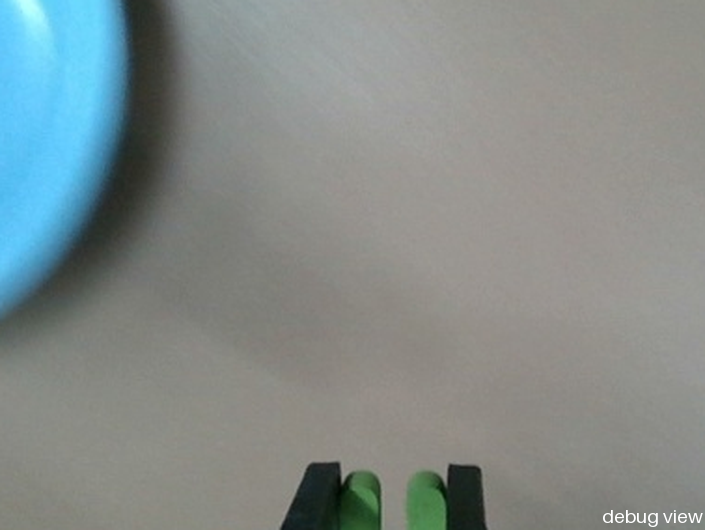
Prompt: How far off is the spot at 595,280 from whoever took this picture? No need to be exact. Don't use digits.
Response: Twenty-three centimetres.

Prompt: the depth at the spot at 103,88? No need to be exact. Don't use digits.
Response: Twenty-three centimetres.

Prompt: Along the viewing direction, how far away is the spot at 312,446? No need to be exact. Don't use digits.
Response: Twenty-five centimetres.

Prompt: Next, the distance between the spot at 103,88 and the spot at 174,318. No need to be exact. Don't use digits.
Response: Eight centimetres.

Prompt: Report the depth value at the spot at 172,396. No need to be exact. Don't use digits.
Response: Twenty-six centimetres.

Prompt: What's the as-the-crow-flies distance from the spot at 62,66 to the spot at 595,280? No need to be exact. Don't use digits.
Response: Nineteen centimetres.

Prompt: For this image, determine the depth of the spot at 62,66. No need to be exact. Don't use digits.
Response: Twenty-five centimetres.

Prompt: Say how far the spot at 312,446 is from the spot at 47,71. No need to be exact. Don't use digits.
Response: Fifteen centimetres.

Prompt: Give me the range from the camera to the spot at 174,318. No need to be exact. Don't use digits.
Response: Twenty-six centimetres.

